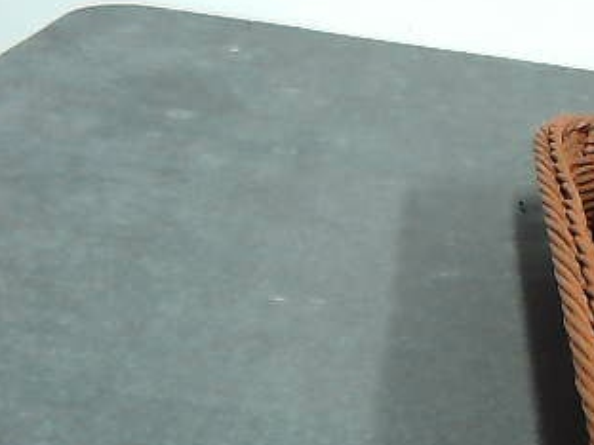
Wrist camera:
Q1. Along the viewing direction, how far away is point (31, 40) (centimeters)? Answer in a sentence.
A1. Looking through the camera, point (31, 40) is about 64.6 centimeters away.

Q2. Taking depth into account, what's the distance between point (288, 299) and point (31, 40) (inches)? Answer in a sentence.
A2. The estimated distance from point (31, 40) to point (288, 299) is 14.2 inches.

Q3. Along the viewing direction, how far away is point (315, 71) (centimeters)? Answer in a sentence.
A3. The estimated depth of point (315, 71) from the camera is 63.7 centimeters.

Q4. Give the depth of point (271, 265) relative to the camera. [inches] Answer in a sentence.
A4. The distance between the lens and point (271, 265) is 15.5 inches.

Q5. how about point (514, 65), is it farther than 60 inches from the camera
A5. No.

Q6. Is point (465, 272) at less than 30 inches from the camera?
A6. Yes.

